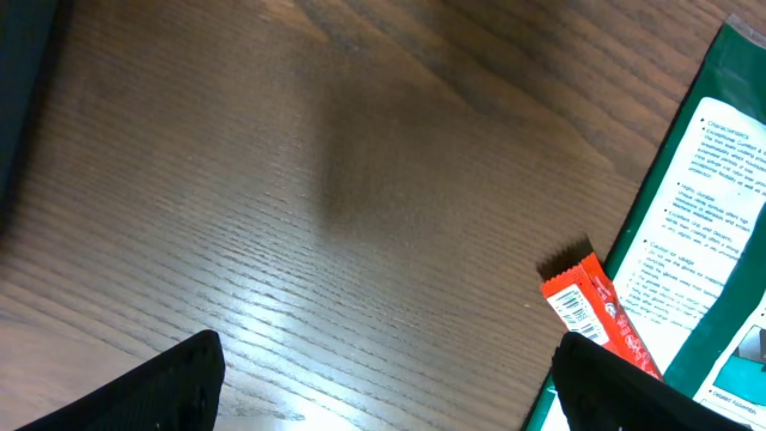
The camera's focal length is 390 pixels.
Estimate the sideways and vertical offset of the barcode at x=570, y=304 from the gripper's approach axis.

right 9.2cm, then down 5.2cm

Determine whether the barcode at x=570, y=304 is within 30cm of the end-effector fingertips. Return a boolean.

true

